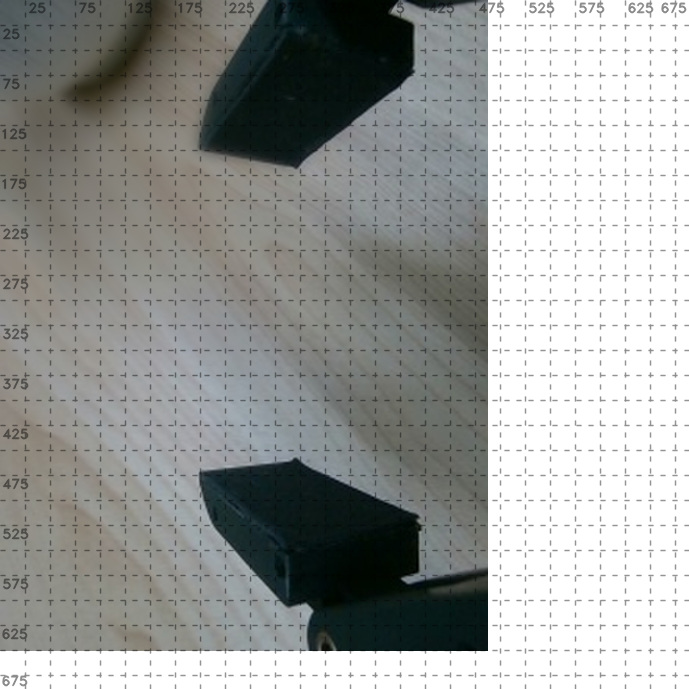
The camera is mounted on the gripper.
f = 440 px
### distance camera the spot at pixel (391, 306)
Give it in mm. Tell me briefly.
Roughly 119 mm from the viewpoint.

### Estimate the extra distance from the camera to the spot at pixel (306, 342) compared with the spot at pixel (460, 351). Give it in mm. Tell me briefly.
Close to 22 mm.

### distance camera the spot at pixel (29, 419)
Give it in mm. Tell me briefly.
191 mm, roughly.

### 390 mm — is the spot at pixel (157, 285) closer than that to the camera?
Yes.

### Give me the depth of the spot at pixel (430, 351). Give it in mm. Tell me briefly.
113 mm or so.

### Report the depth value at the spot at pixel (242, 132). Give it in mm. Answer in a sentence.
The depth is 95 mm.

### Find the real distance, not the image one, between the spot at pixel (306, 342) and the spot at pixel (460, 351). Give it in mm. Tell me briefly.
Somewhere around 42 mm.

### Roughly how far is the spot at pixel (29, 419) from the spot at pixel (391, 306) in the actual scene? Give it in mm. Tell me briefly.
Around 158 mm, point to point.

